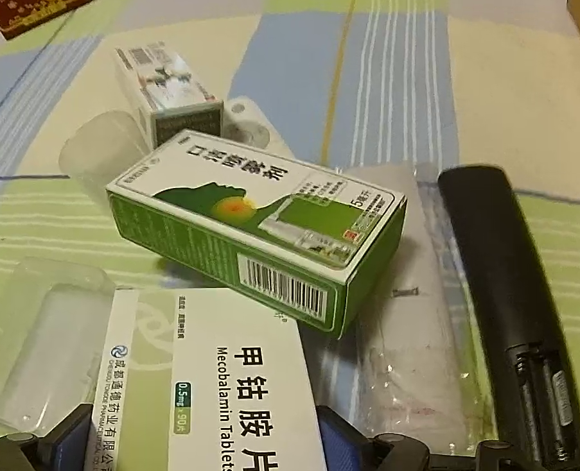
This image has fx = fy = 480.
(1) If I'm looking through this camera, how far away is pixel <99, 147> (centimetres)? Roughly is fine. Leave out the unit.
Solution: 26
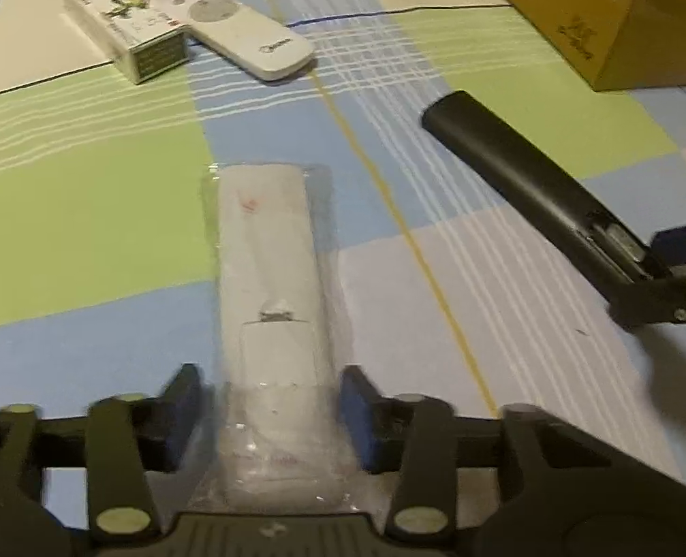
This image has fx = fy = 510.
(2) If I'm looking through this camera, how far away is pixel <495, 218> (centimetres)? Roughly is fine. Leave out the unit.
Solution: 23
